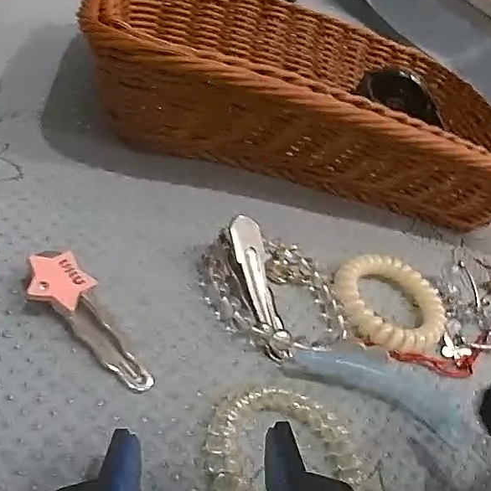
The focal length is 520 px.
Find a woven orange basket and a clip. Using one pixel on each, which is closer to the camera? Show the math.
Woven orange basket: at (207, 68), depth ~ 18.1 cm
Clip: at (59, 284), depth ~ 15.9 cm
Compare the depths: 15.9 < 18.1
Closer: clip
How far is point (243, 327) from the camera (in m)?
0.183
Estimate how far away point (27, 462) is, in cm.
12.9
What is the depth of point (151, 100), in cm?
20.8
